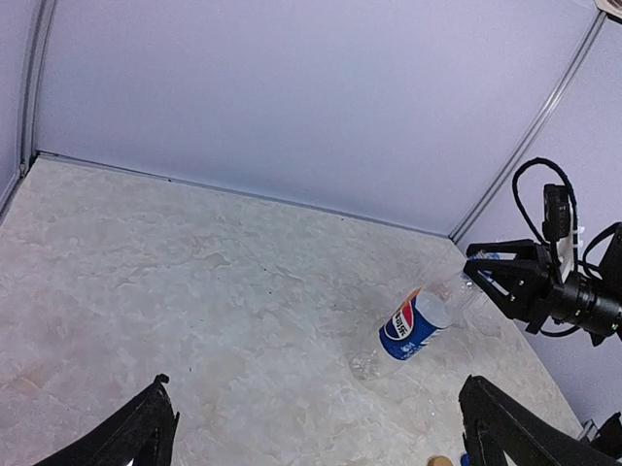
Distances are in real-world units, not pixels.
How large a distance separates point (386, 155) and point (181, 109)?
0.464m

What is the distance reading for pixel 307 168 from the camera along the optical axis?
28.55 inches

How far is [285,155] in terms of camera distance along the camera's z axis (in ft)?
2.253

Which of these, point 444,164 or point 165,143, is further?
point 444,164

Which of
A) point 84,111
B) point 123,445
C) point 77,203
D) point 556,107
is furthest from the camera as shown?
point 556,107

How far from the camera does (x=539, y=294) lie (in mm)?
288

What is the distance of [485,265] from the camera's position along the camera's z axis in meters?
0.323

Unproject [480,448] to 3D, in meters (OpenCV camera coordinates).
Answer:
(0.049, 0.062, 0.078)

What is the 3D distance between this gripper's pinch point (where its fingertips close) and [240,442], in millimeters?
274

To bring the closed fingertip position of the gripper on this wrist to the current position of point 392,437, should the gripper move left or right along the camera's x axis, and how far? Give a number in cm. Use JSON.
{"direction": "right", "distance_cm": 10.2}

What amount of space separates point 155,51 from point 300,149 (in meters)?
0.346

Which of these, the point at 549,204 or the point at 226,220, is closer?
the point at 549,204

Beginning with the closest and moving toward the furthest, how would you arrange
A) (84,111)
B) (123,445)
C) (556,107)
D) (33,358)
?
1. (123,445)
2. (33,358)
3. (84,111)
4. (556,107)

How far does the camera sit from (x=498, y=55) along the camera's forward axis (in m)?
0.674

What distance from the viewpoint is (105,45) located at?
41.9 centimetres

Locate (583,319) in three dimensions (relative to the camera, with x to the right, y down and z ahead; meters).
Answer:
(0.296, 0.094, 0.284)

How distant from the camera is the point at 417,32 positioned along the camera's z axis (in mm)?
584

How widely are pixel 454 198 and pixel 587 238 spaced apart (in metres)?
0.420

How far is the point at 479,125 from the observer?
808 mm

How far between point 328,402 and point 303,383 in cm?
4.0

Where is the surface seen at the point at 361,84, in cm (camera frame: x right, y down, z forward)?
(9.7, -29.5, 63.3)

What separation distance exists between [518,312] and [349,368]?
242 mm

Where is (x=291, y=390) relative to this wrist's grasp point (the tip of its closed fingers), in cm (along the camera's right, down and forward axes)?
(-2.6, 13.7, 28.7)

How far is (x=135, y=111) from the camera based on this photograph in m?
0.518

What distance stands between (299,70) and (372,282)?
1.370ft

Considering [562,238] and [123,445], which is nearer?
[123,445]

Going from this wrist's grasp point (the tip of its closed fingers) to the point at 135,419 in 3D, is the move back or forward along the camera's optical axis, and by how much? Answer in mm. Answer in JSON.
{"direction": "back", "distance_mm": 22}
